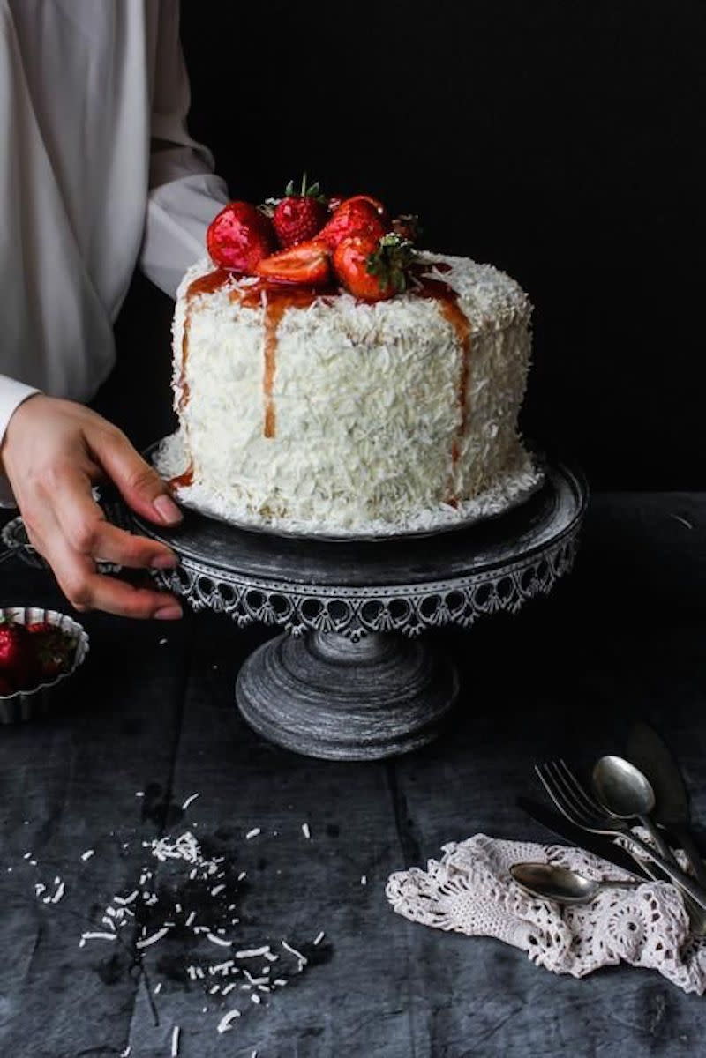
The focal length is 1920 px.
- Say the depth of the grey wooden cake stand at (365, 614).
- 111.6 cm
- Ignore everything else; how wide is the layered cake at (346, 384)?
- 21.1 cm
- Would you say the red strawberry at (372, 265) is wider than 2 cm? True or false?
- true
